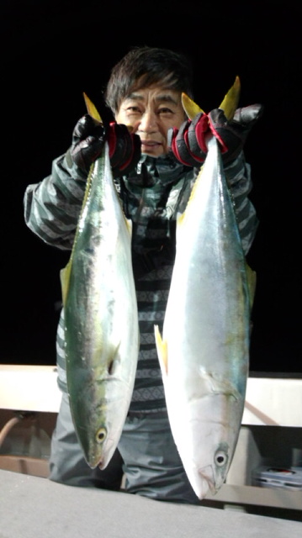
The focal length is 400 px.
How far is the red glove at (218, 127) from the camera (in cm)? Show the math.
Edges: (169, 131), (255, 122)
Actual span ≈ 14.0 cm
Span in pixels = sqrt((255 - 169)^2 + (131 - 122)^2) = 86 px
Distance from the camera = focal length * actual span / span in pixels = 400 * 14.0 / 86 = 65.1 cm
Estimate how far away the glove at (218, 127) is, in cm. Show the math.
Edges: (168, 133), (254, 123)
Actual span ≈ 13.9 cm
Span in pixels = sqrt((254 - 168)^2 + (133 - 123)^2) = 87 px
Distance from the camera = focal length * actual span / span in pixels = 400 * 13.9 / 87 = 63.9 cm
